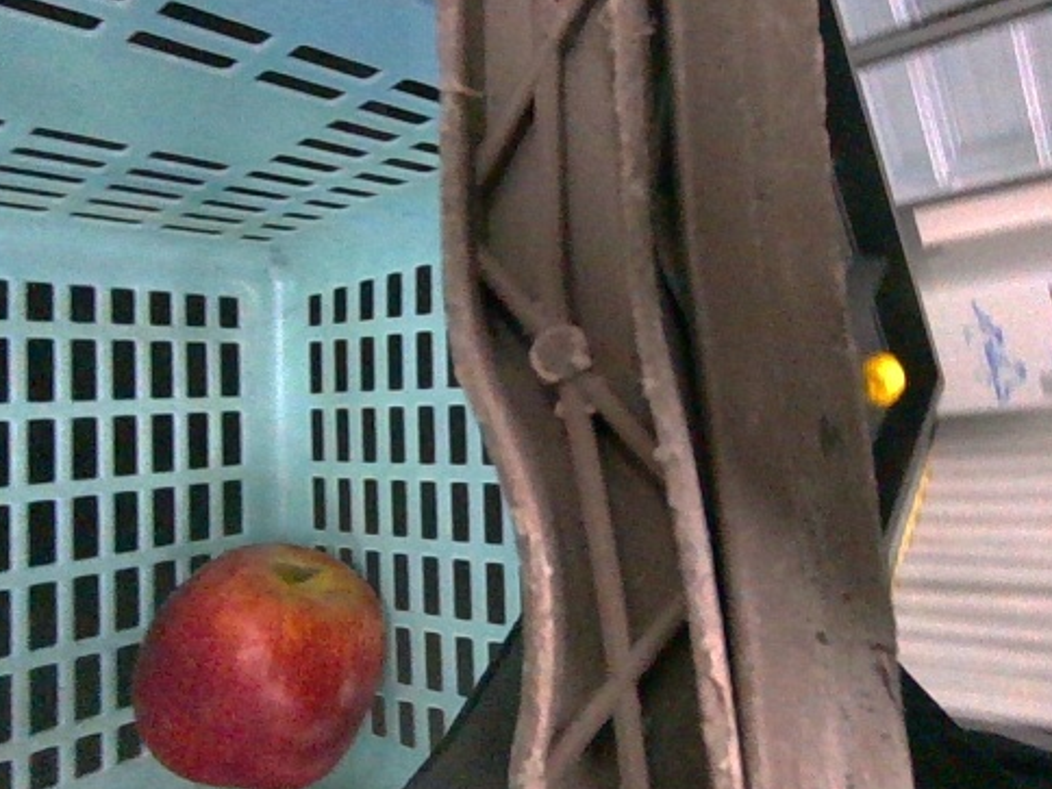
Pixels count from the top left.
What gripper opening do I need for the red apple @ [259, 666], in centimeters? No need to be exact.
About 8 cm

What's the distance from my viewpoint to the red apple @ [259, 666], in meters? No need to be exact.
About 0.28 m

